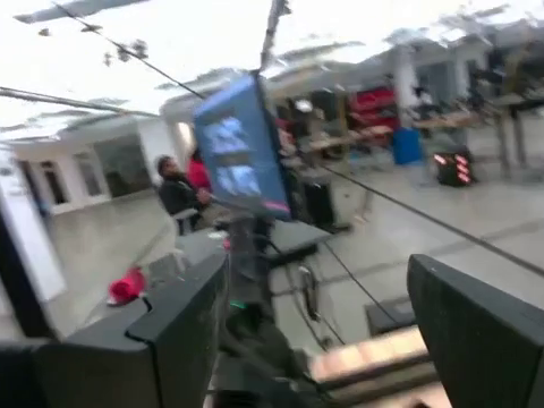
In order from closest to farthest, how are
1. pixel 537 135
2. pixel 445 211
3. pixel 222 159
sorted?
pixel 222 159, pixel 445 211, pixel 537 135

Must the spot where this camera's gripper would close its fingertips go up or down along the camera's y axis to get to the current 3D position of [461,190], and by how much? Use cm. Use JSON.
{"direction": "up", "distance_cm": 18.1}

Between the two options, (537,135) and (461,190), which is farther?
(537,135)

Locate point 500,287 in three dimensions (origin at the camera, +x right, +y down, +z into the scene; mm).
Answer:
(1541, 561, 2411)

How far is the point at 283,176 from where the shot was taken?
977 mm

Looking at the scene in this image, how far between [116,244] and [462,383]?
217.33 inches

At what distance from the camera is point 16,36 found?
3.365 metres

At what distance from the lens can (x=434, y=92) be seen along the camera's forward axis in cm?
553.2

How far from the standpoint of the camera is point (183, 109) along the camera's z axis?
5.177 m

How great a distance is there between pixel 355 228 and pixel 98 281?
2872mm

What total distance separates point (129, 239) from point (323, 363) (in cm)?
480.2

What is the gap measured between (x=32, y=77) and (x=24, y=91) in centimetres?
19.2

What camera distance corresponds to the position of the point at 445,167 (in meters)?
4.668

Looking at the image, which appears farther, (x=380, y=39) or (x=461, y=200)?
(x=380, y=39)

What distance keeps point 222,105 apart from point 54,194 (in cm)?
479.2

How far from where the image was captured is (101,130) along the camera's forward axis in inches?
198.05

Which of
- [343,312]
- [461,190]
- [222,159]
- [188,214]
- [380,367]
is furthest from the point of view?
[461,190]

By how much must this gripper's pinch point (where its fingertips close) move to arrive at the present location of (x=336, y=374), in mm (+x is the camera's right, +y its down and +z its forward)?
(120, 338, 655)

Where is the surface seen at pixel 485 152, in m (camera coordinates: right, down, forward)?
(3.101, -0.748, 5.209)

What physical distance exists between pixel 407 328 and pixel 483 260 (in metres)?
1.397

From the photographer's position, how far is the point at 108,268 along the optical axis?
4.378 metres

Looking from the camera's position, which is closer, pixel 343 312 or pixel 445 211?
pixel 343 312

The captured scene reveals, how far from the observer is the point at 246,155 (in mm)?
1138

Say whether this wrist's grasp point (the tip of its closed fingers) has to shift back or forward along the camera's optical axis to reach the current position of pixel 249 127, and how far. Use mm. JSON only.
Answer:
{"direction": "forward", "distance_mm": 934}

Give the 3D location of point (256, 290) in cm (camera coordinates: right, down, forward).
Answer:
(-2.2, 12.8, 54.4)

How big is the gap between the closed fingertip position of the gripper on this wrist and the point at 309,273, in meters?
1.587

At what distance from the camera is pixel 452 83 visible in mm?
5448
